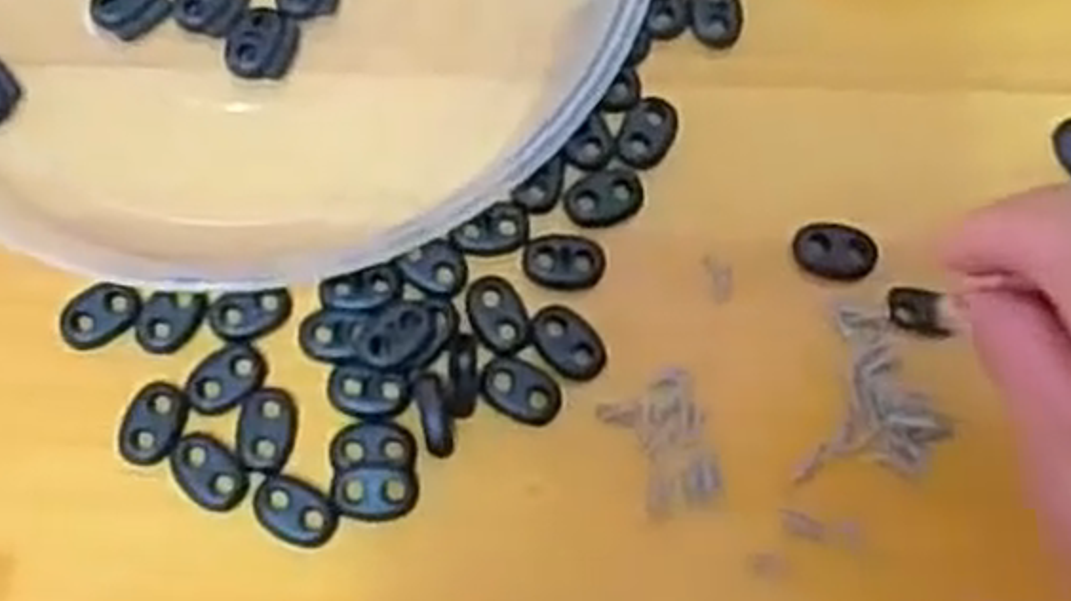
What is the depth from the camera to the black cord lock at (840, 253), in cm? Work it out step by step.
Opposite edges: (791, 253), (878, 253)
Real size across the line of sight ≈ 2.4 cm
Size in the image = 878 - 791 = 87 px
Focal length ≈ 1500 px
Depth = focal length × real size / size in the image = 1500 × 2.4 / 87 = 41.4 cm
